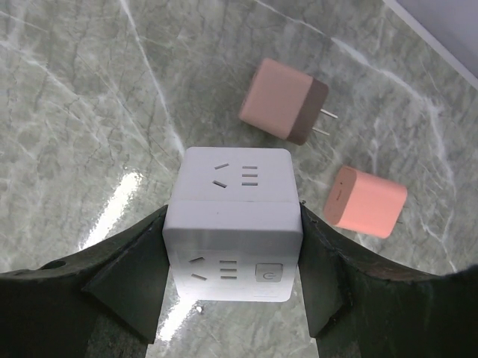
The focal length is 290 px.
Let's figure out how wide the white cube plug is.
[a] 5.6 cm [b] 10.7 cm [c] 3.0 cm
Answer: [a] 5.6 cm
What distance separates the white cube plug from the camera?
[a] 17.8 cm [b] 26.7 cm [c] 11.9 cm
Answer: [c] 11.9 cm
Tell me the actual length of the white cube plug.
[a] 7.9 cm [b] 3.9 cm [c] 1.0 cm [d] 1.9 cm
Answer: [a] 7.9 cm
